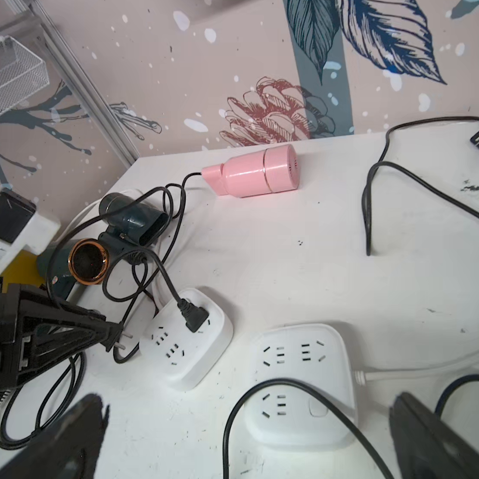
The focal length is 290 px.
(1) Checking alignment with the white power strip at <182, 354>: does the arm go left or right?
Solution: left
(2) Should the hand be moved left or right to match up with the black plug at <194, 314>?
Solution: left
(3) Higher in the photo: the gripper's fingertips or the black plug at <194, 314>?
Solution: the black plug at <194, 314>
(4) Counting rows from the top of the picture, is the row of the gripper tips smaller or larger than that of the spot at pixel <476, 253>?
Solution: larger
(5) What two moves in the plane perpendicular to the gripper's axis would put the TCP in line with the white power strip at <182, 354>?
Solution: left by 7.6 cm and down by 16.4 cm
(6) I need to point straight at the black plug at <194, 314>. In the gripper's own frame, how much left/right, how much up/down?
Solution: left by 6.6 cm and down by 13.7 cm
